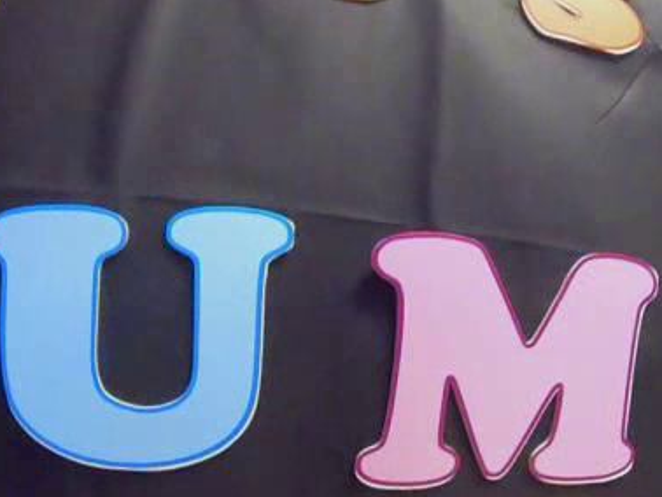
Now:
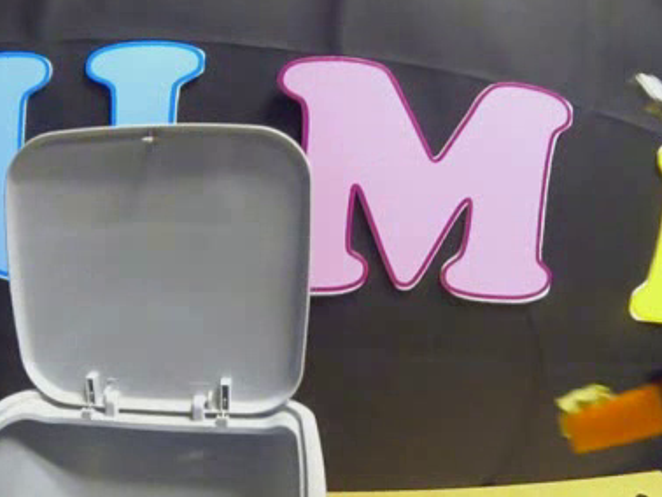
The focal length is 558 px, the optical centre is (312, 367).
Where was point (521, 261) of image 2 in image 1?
[607, 441]
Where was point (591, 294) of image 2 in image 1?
out of view
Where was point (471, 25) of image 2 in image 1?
[559, 187]
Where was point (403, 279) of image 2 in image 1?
[493, 469]
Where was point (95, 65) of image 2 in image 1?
[176, 231]
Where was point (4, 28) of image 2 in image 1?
[74, 174]
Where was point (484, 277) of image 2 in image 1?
[571, 460]
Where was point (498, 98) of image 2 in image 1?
[589, 273]
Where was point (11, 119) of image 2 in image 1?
[84, 288]
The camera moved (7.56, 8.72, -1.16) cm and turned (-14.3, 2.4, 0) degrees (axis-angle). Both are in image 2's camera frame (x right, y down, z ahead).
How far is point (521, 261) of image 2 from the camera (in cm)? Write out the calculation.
Match in image 1: (607, 441)
Lens distortion: too large to triangulate
Depth ≈ 64.5 cm
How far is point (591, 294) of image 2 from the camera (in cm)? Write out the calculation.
Match in image 1: out of view, so can't triangulate
Depth ≈ 67.5 cm
